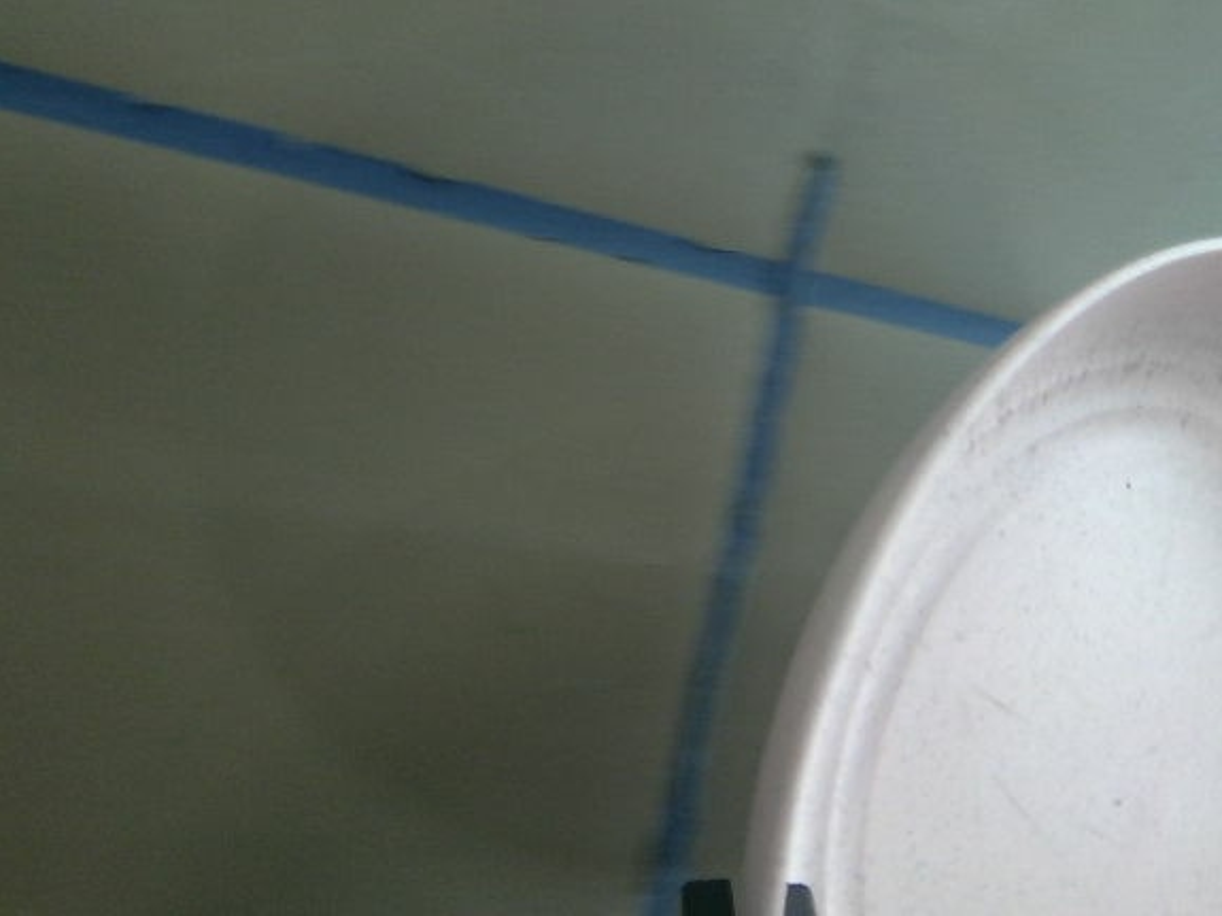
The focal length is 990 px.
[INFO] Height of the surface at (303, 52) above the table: 0.000 m
